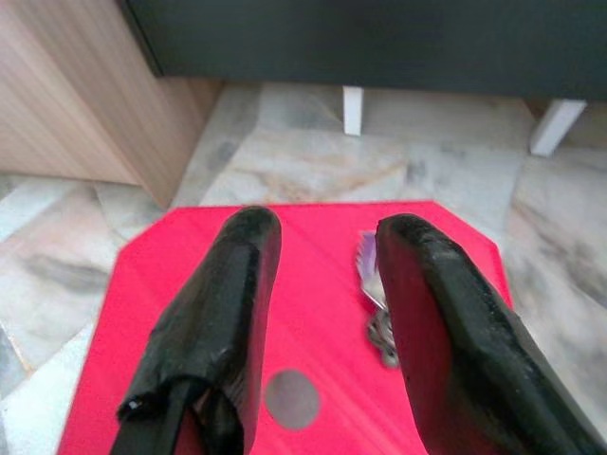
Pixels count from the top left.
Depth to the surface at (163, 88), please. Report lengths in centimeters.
approx. 75.9 centimeters

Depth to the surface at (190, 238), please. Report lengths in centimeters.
approx. 27.8 centimeters

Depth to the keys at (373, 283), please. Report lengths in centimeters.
approx. 23.8 centimeters

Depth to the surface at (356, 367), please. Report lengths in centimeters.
approx. 21.9 centimeters

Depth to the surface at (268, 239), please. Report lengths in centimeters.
approx. 8.3 centimeters

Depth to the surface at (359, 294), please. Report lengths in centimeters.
approx. 24.1 centimeters

